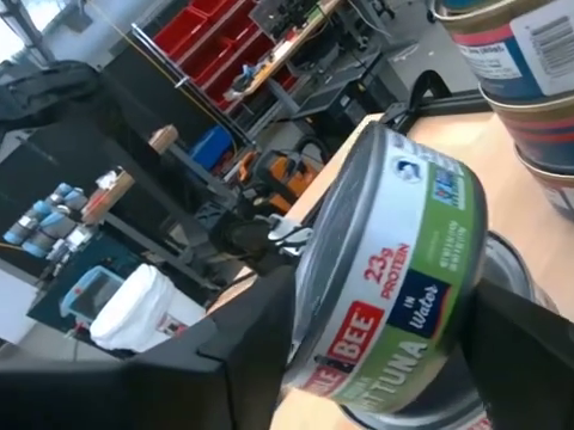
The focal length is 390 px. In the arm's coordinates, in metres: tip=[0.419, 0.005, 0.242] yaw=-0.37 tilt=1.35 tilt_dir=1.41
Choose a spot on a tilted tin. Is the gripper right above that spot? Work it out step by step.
Tilted tin: at (394, 275)
Spot straight below the gripper: (379, 283)
Offset right in the picture ≈ 0.014 m
Offset up in the picture ≈ -0.015 m (as if seen from straight overhead; perspective puts the point's pixel above the landing spot)
Picture right, in the arm's axes = (cos(yaw), sin(yaw)) = (cos(-0.37), sin(-0.37)) = (0.932, -0.362)
Picture up, in the arm's axes = (-sin(yaw), cos(yaw)) = (0.362, 0.932)
Move = offset right × picture right + offset up × picture up = 0.014 × (0.932, -0.362) + (-0.015) × (0.362, 0.932) = (0.008, -0.019) m
Target = tip + move = (0.419, 0.005) + (0.008, -0.019) = (0.427, -0.014) m
Length of the move = √(0.008² + (-0.019)²) = 0.021 m
Lined up (within 0.02 m)? 0.021 ≥ 0.02, so no
